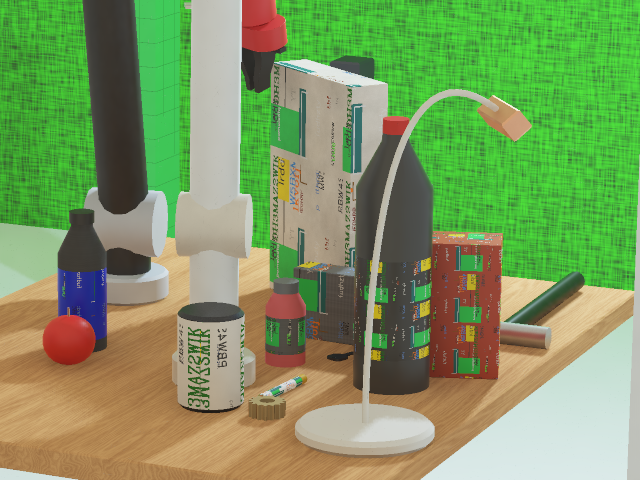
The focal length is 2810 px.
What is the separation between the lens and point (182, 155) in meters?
6.77

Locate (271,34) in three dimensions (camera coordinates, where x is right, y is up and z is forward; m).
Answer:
(-0.060, 0.254, 3.478)

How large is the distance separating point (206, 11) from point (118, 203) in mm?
489

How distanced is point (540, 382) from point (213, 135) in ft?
1.68

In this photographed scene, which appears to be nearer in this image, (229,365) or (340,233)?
(229,365)

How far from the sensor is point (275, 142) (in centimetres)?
360.5

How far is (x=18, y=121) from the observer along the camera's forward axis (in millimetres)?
6928

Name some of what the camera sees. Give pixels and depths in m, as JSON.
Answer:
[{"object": "gear", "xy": [267, 408], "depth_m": 3.086}, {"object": "bottle", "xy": [285, 325], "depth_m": 3.283}]

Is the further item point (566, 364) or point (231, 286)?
point (566, 364)

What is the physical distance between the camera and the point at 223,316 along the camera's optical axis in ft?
10.14

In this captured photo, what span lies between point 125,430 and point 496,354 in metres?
0.47

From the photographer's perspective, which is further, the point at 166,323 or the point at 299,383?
the point at 166,323

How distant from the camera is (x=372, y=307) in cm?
299.4

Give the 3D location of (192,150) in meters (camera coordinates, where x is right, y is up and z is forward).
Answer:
(-0.143, 0.101, 3.159)

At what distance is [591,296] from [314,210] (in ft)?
1.27

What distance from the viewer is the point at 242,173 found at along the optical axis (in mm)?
6718

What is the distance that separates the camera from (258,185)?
22.008 feet

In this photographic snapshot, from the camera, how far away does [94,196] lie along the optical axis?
356.8 cm
